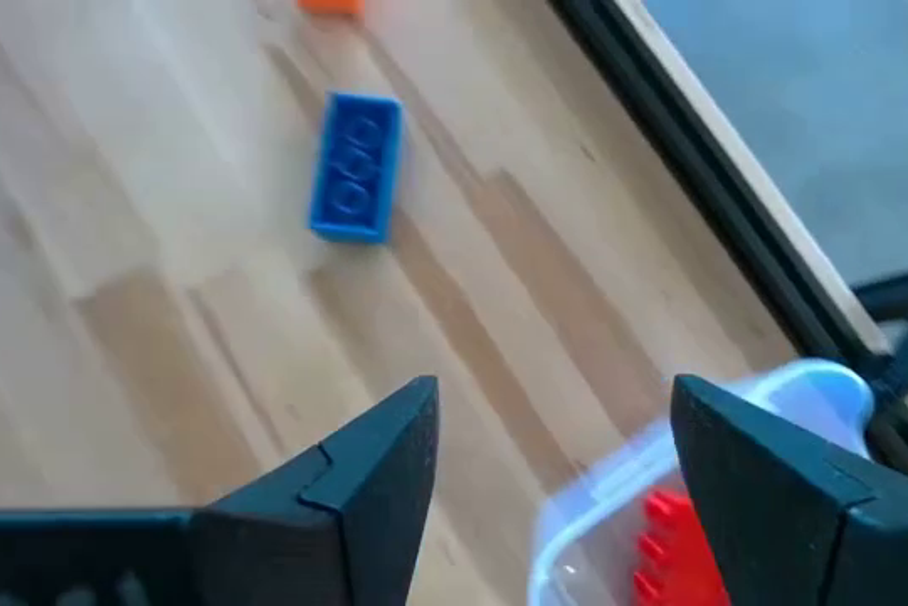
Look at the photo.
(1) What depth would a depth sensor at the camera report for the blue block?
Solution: Approximately 9.8 inches.
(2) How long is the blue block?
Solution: Approximately 2.7 inches.
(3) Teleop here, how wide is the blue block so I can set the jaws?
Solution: Approximately 1.4 inches.
